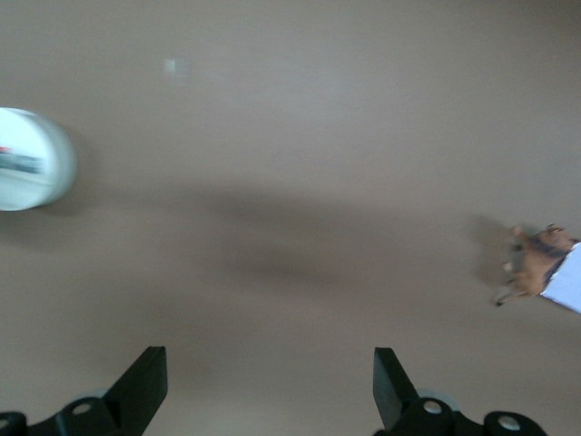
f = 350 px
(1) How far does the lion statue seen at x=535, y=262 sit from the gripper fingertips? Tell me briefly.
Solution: It measures 39.1 cm.
